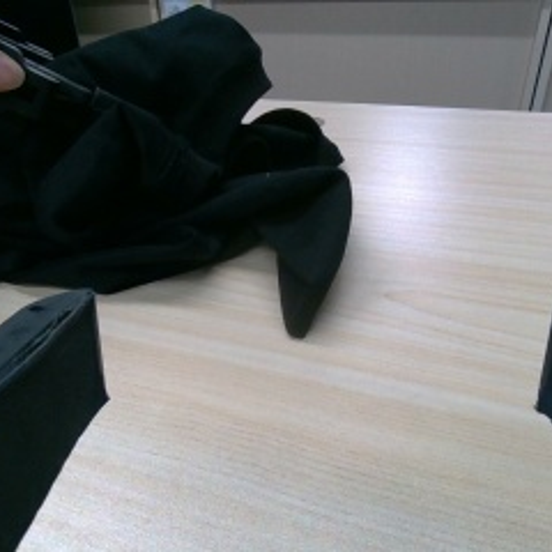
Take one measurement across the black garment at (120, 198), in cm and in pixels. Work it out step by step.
True span ≈ 13.7 cm
Opposite edges: (109, 291), (140, 31)
Apparent span = √((140 − 109)² + (291 − 31)²) = 262 px
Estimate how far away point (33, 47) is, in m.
0.27
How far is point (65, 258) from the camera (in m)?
0.25
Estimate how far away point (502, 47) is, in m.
1.44
